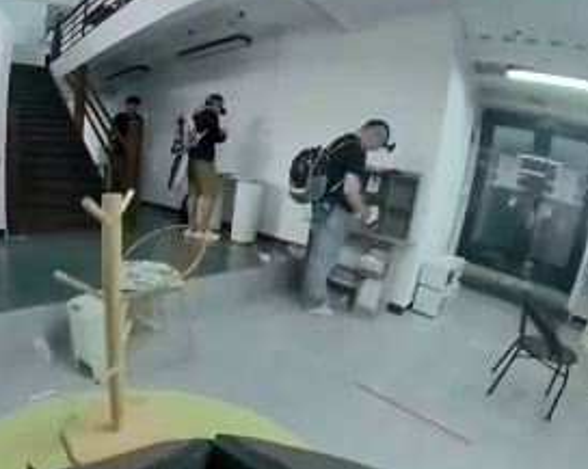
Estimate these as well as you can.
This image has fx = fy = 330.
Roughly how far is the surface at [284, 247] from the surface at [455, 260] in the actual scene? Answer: around 1.96 m
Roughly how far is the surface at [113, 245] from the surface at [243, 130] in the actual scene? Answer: around 4.04 m
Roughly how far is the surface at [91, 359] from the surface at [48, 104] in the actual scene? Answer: around 5.11 m
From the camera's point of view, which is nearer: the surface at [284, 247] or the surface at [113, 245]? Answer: the surface at [113, 245]
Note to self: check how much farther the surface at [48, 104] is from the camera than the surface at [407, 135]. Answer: around 1.28 m
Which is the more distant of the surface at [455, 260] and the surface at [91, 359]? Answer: the surface at [455, 260]
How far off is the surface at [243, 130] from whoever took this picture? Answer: around 4.12 m
